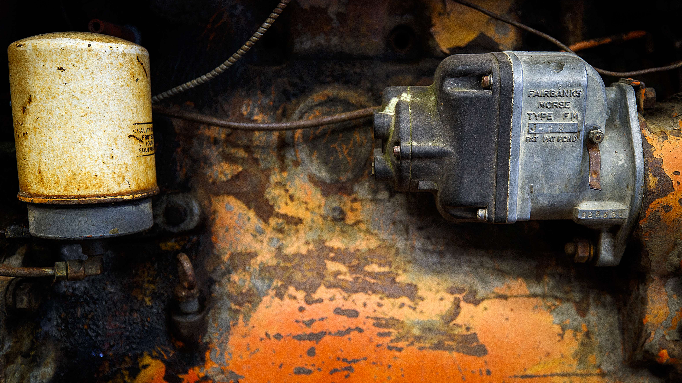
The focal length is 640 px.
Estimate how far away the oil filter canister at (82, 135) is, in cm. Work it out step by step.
Edge pixels: (82, 31), (82, 239)
Real size ≈ 13.0 cm
Apparent size = 239 - 31 = 208 px
Distance = focal length × real size / apparent size = 640 × 13.0 / 208 = 40.0 cm
